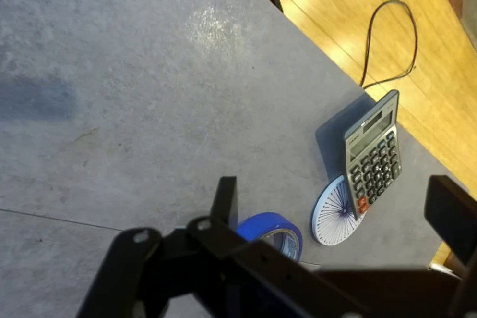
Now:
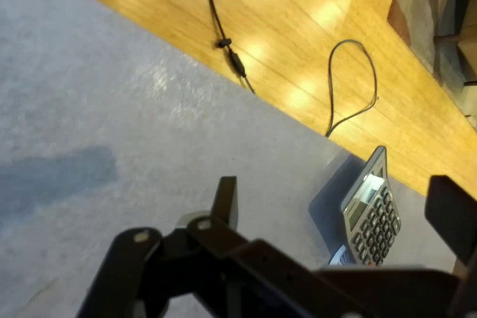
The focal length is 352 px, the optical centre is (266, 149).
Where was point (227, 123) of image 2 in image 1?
[253, 33]
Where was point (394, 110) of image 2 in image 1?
[429, 83]
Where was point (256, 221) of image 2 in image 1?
[264, 130]
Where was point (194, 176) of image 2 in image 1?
[217, 73]
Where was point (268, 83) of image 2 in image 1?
[304, 32]
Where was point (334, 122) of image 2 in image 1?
[365, 84]
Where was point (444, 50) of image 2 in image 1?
out of view
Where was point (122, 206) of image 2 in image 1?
[154, 83]
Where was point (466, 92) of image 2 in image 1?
out of view
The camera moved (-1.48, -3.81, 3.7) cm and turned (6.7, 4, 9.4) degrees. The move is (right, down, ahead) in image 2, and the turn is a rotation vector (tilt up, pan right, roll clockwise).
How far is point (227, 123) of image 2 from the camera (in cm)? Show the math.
Match in image 1: (253, 33)
Lens distortion: small
Corrected for the turn = (253, 33) rotated by (-6.7, -4, -9.4) degrees = (214, 82)
Parallax in y = 82 − 123 = -41 px
Pixels from centre = 82 − 149 = -67 px
Depth = (focal length × move down − pixels from centre × move ahead) ÷ parallax = (352 × (-3.81) − (-67) × 3.7) ÷ (-41) = (-1341.12 − (-247.9)) ÷ (-41) = -1093.22 ÷ (-41) = 26.7 cm
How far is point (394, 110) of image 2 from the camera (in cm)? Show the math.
Match in image 1: (429, 83)
Lens distortion: small
Corrected for the turn = (429, 83) rotated by (-6.7, -4, -9.4) degrees = (389, 103)
Parallax in y = 103 − 110 = -7 px, too small to triangulate
Depth by eye ≈ 174.8 cm
